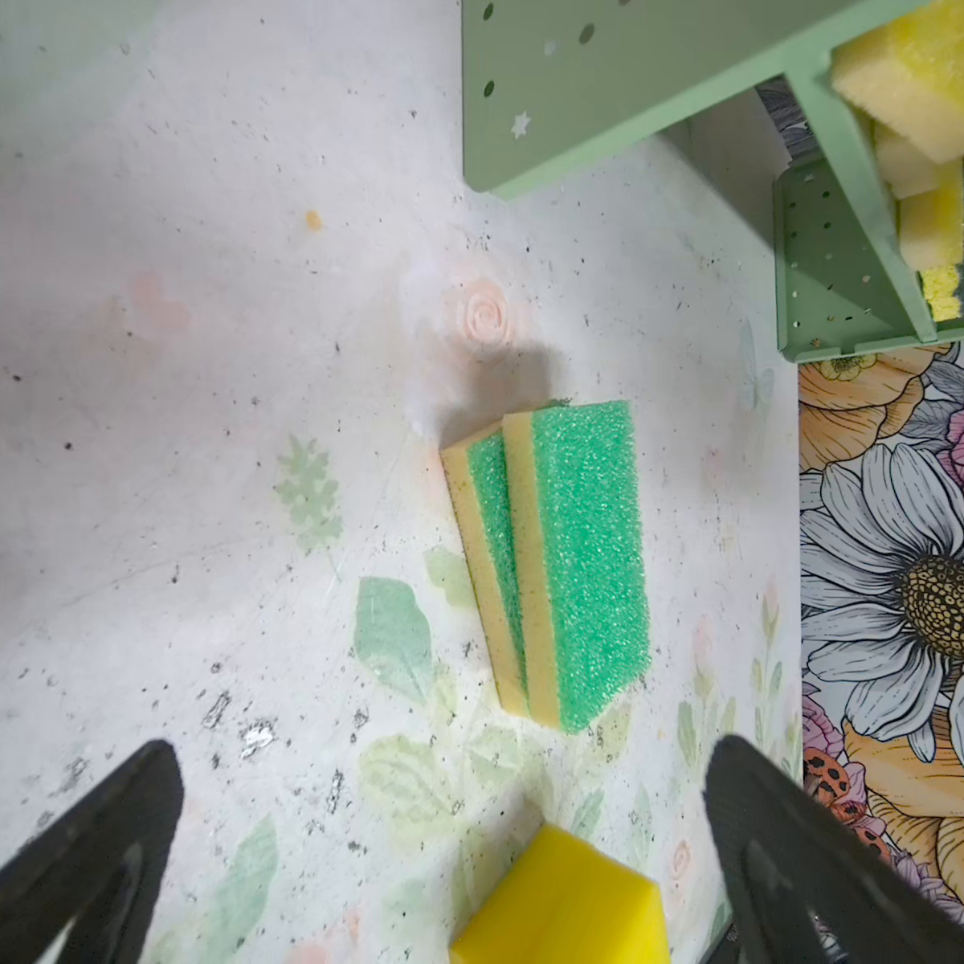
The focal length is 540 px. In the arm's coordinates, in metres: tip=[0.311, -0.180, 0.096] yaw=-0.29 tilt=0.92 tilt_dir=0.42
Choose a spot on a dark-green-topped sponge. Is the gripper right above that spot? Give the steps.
Dark-green-topped sponge: pixel (571, 467)
Where the gripper would land: (231, 674)
Error right in the image ≈ 0.112 m
Error up in the image ≈ 0.058 m
Image right, in the arm's axes = (cos(yaw), sin(yaw)) = (cos(-0.29), sin(-0.29)) = (0.958, -0.286)
Image up, in the arm's axes = (-sin(yaw), cos(yaw)) = (0.286, 0.958)
Move = error right × image right + error up × image up = 0.112 × (0.958, -0.286) + 0.058 × (0.286, 0.958) = (0.124, 0.024) m
Goal = tip + move = (0.311, -0.180) + (0.124, 0.024) = (0.435, -0.156) m
Length of the move = √(0.124² + 0.024²) = 0.126 m
Lined up (within 0.02 m)? 0.126 ≥ 0.02, so no
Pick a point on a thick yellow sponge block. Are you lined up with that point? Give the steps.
Thick yellow sponge block: pixel (571, 908)
Where the gripper would land: (231, 674)
Error right in the image ≈ 0.130 m
Error up in the image ≈ -0.107 m
Image right, in the arm's axes = (cos(yaw), sin(yaw)) = (cos(-0.29), sin(-0.29)) = (0.958, -0.286)
Image up, in the arm's axes = (-sin(yaw), cos(yaw)) = (0.286, 0.958)
Move = error right × image right + error up × image up = 0.130 × (0.958, -0.286) + (-0.107) × (0.286, 0.958) = (0.094, -0.140) m
Goal = tip + move = (0.311, -0.180) + (0.094, -0.140) = (0.405, -0.320) m
Length of the move = √(0.094² + (-0.140)²) = 0.169 m
Lined up (within 0.02 m)? 0.169 ≥ 0.02, so no
